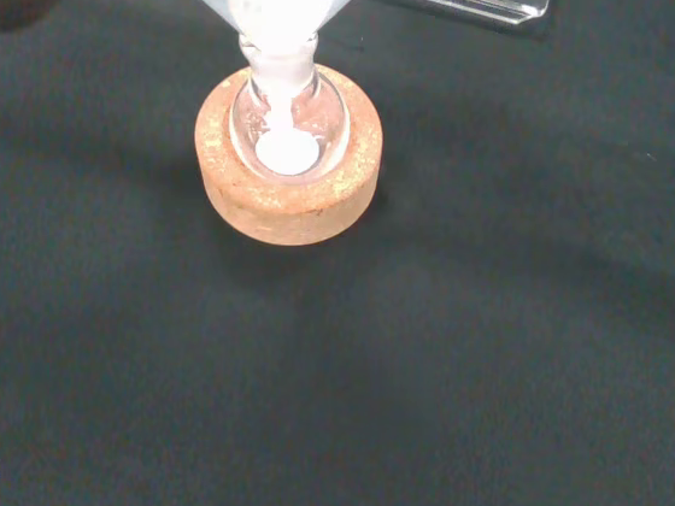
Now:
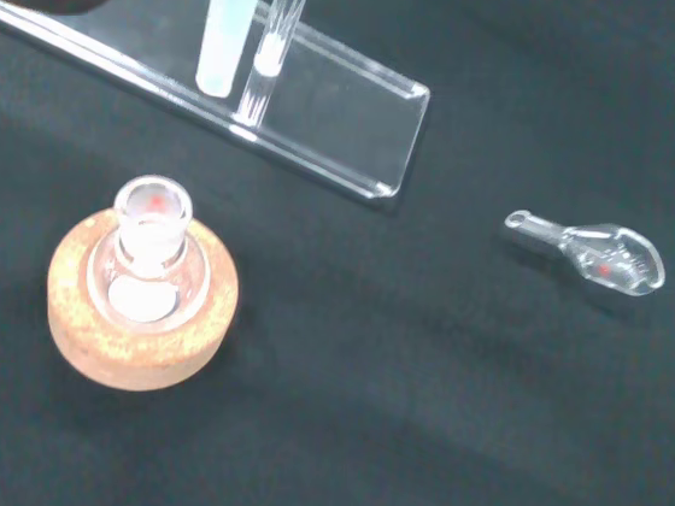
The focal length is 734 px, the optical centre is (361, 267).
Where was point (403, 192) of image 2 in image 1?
[552, 10]
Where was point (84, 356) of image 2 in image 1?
[241, 212]
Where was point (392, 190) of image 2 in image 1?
[540, 10]
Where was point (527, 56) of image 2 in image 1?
out of view
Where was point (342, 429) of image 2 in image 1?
[516, 265]
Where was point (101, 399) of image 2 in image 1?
[266, 257]
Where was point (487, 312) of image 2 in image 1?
[670, 126]
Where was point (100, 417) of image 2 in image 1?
[267, 274]
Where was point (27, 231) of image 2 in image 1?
[172, 110]
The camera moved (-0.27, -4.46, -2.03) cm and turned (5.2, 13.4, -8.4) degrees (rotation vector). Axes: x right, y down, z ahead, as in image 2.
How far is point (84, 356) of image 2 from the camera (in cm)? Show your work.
Same point in image 1: (241, 212)
Lens distortion: small
Without the rotation = (241, 212) rotated by (-5.2, -13.4, 8.4) degrees = (61, 246)
Parallax in y = 246 - 356 = -110 px
Pixels from centre = 246 - 267 = -21 px
Depth = (focal length * move down - pixels from centre * move ahead) / parallax = (734 * (-4.46) - (-21) * (-2.03)) / (-110) = (-3273.64 - 42.63) / (-110) = -3316.27 / (-110) = 30.1 cm
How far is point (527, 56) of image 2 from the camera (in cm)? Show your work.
Same point in image 1: out of view, so can't triangulate
Depth by eye: about 55.3 cm
